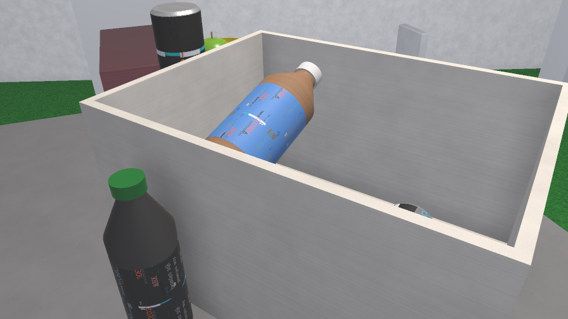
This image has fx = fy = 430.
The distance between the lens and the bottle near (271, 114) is 40.6 cm.
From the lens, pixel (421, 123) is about 54.4 cm away.
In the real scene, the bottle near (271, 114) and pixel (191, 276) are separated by 19.2 cm, point to point.
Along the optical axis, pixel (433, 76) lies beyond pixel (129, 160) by 9.2 cm.
